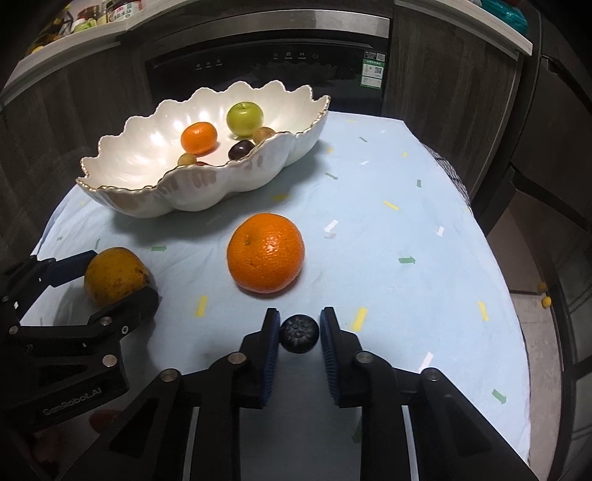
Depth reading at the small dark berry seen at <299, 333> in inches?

4.5

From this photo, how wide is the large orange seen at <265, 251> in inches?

1.7

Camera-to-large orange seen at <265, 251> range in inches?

4.6

